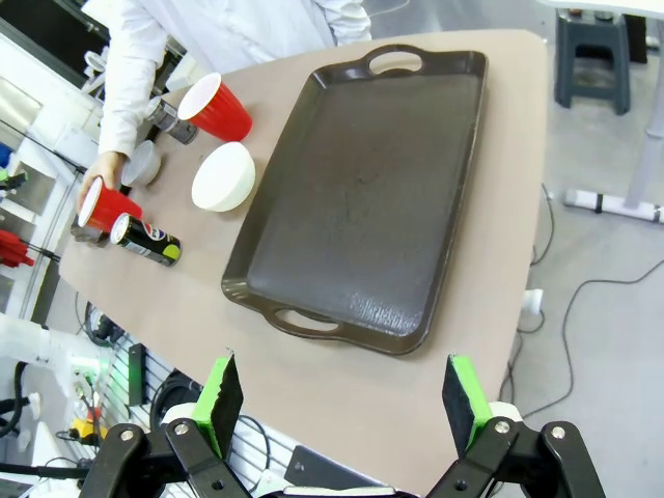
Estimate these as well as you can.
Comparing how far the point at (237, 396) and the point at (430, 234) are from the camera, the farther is the point at (430, 234).
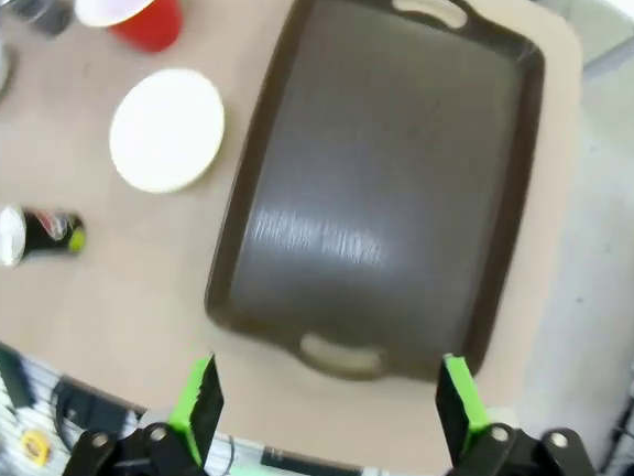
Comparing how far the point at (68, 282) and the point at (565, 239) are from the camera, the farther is the point at (565, 239).
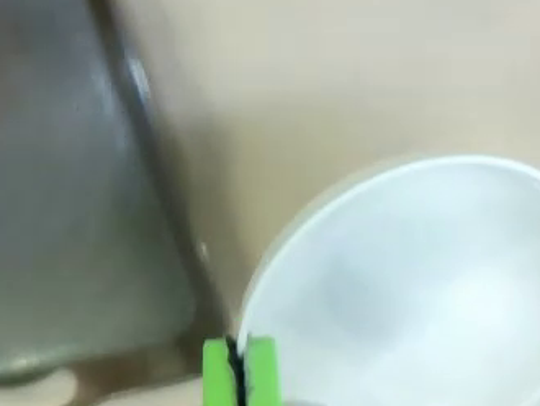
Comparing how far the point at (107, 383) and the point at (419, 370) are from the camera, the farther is the point at (107, 383).
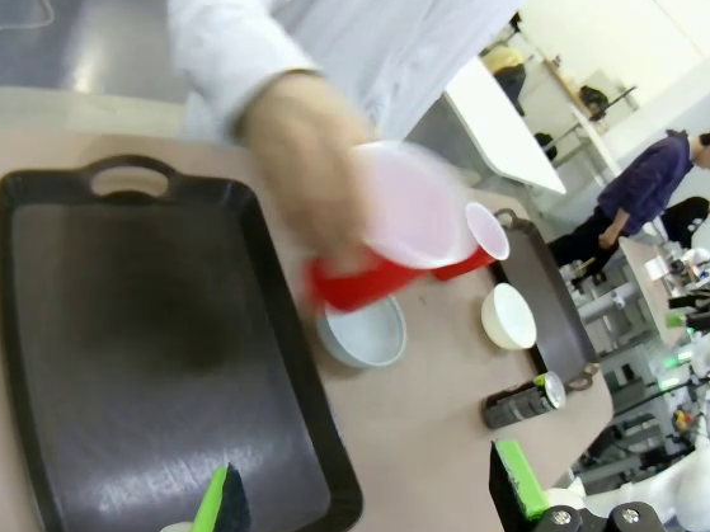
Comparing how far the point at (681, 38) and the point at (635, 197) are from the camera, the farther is the point at (681, 38).
